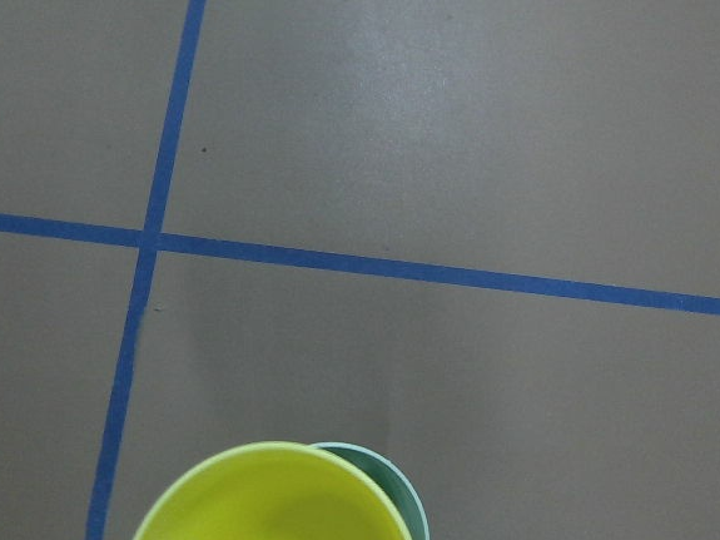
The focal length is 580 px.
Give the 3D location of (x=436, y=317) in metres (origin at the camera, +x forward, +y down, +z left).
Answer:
(0.329, 0.027, -0.044)

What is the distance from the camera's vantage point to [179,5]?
0.350 m

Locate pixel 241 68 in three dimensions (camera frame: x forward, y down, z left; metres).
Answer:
(0.346, -0.121, 0.071)

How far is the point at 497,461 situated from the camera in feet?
1.043

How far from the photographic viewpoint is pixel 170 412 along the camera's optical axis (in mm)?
311

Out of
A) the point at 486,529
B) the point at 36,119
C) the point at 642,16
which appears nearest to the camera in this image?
the point at 486,529

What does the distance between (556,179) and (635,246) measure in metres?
0.061

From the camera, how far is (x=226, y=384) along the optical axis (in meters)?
0.315

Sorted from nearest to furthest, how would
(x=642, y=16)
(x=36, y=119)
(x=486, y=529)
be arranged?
(x=486, y=529) → (x=36, y=119) → (x=642, y=16)

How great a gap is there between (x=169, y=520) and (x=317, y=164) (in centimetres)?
21.3

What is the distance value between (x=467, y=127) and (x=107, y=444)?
270mm

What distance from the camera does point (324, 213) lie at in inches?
13.17

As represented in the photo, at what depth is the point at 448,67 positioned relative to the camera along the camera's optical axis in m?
0.355

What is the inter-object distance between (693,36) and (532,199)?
158mm

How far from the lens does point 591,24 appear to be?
366 millimetres

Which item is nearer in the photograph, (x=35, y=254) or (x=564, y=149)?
(x=35, y=254)

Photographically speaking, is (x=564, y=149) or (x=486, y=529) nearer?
(x=486, y=529)

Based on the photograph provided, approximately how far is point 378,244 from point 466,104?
4.07 inches

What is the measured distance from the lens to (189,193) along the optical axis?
1.087 ft

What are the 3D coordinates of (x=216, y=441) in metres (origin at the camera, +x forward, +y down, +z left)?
(0.309, 0.092, 0.077)

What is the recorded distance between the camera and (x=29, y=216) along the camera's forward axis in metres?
0.323

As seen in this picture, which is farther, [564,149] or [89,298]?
[564,149]

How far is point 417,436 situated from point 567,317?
111mm
